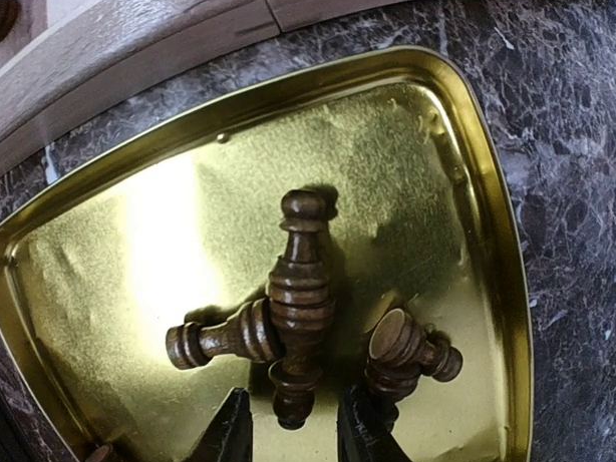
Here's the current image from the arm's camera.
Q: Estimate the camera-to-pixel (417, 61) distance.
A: approx. 7.6 cm
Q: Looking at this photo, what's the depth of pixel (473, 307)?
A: approx. 9.2 cm
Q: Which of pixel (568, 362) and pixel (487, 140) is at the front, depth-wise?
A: pixel (487, 140)
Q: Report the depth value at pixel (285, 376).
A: approx. 8.8 cm
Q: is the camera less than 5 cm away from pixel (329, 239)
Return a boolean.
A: false
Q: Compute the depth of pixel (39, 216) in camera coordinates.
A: approx. 9.3 cm
